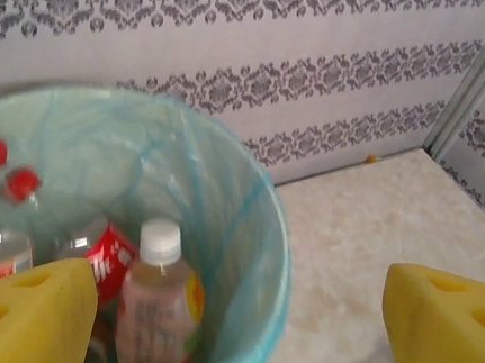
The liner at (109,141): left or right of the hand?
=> Left
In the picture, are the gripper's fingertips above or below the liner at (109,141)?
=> Below
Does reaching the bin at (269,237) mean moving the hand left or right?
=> Right
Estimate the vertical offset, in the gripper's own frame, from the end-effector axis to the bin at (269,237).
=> Down: 133 millimetres
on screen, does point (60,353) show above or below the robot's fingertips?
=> Below
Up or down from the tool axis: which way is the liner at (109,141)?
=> Down
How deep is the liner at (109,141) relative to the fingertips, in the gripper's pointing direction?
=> 275 millimetres
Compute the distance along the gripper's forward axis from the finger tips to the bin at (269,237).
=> 169 millimetres
